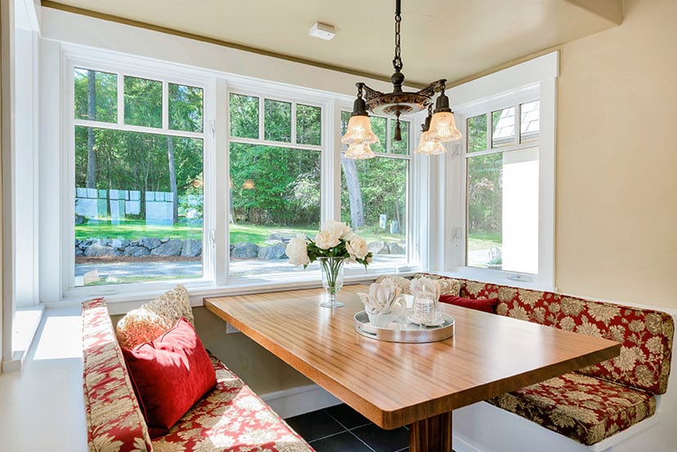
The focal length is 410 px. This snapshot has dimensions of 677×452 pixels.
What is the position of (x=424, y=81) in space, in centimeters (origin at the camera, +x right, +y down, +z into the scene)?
(71, -120, 346)

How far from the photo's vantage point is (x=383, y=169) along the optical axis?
136 inches

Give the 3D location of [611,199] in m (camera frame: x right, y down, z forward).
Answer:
(1.59, -0.15, 2.42)

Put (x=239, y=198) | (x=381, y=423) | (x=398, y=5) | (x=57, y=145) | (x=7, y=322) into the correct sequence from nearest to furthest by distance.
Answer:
1. (x=381, y=423)
2. (x=7, y=322)
3. (x=398, y=5)
4. (x=57, y=145)
5. (x=239, y=198)

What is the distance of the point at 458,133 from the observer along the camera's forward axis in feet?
5.99

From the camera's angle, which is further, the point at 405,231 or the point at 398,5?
the point at 405,231

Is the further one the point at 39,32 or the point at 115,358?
the point at 39,32

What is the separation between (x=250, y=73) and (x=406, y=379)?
7.29 feet

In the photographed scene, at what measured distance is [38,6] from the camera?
6.60 ft

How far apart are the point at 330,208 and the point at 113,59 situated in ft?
5.49

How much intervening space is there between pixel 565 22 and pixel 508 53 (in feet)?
1.66

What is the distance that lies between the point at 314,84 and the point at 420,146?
132 centimetres

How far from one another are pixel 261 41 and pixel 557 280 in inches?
97.0

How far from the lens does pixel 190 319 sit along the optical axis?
2.26 m

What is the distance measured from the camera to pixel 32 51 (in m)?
2.06

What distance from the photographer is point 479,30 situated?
247cm

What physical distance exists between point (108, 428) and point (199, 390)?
3.20 feet

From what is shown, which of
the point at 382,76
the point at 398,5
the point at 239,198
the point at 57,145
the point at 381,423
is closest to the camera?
the point at 381,423

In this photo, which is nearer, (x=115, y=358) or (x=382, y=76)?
(x=115, y=358)

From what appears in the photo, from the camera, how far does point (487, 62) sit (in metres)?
2.99

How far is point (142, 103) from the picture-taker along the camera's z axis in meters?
2.50

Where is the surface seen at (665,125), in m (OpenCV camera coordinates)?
(1.71, -0.53, 2.18)

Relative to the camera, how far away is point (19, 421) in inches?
38.1
